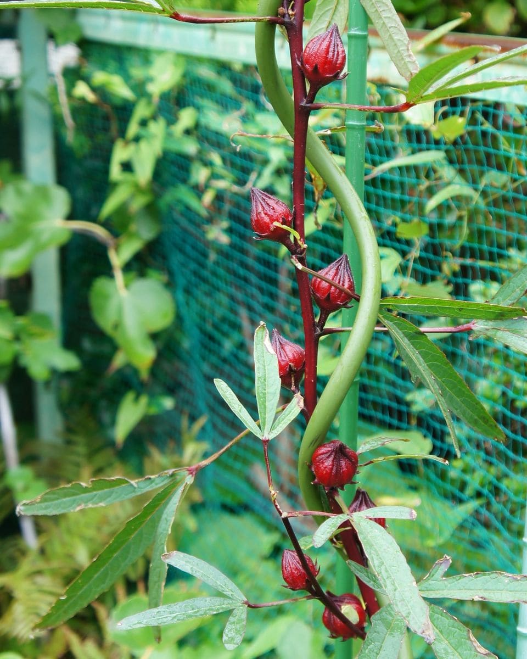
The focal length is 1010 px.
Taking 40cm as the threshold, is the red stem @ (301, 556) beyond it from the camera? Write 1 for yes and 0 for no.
1
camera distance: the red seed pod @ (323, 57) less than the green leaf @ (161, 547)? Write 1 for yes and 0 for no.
1
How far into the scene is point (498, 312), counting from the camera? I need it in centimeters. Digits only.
56.1
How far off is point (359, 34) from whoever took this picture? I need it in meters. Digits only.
0.637
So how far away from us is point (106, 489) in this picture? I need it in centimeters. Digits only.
64.5
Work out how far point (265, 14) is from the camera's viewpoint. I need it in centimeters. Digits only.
56.7
